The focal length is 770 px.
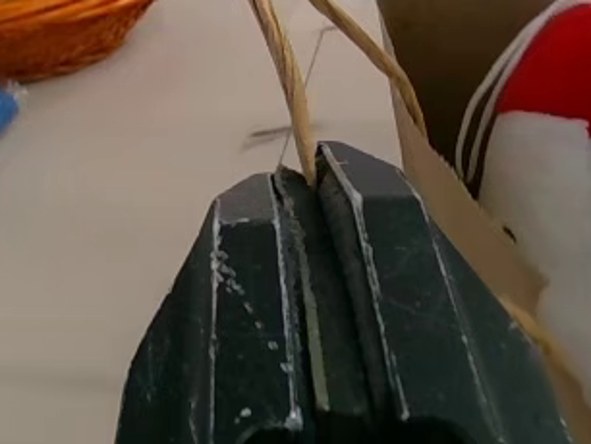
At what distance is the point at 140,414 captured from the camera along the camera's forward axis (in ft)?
0.20

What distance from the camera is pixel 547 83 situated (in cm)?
24.8

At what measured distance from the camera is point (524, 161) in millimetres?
250

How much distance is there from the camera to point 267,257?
0.07m

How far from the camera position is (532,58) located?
25.1 centimetres

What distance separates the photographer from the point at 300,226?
0.263 feet

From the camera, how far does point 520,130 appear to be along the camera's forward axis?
9.89 inches

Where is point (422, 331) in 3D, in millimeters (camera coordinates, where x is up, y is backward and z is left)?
(-9, -63, -10)

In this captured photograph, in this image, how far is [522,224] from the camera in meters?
0.25

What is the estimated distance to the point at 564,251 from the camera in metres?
0.24
